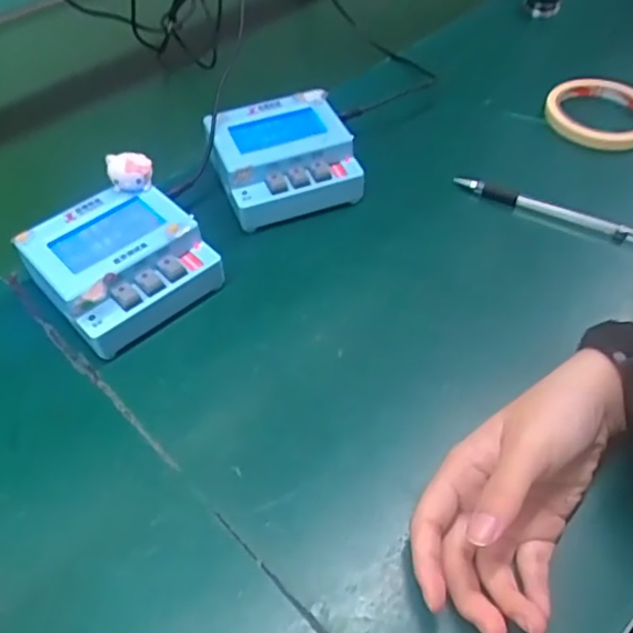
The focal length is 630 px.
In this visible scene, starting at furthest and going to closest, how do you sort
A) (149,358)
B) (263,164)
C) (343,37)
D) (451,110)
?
(343,37)
(451,110)
(263,164)
(149,358)

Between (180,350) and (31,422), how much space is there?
0.326 feet

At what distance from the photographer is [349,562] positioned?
0.334m

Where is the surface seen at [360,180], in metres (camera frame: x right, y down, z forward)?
(0.034, -0.104, 0.486)

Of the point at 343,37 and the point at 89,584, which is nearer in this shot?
the point at 89,584

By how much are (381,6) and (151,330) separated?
732mm

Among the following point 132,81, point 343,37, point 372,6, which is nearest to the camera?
point 132,81

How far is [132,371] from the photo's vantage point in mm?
409

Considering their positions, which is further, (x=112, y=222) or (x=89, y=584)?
(x=112, y=222)

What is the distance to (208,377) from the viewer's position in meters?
0.407

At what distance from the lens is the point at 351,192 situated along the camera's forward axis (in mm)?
491

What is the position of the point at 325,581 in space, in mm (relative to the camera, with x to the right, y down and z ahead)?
(5, 137, 328)

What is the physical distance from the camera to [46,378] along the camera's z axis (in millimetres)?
410

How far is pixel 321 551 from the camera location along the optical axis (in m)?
0.340

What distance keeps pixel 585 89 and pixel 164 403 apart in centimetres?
47.7

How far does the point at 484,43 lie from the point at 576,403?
1.797ft

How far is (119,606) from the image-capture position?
1.053 feet

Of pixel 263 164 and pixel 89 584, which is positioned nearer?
pixel 89 584

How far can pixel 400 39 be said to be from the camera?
3.414ft

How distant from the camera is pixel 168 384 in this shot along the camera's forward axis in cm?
40.4

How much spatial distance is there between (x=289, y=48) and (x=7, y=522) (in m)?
0.606

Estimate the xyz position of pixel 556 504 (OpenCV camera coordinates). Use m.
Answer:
(0.126, 0.098, 0.331)

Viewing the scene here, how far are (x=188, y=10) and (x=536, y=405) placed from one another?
20.60 inches
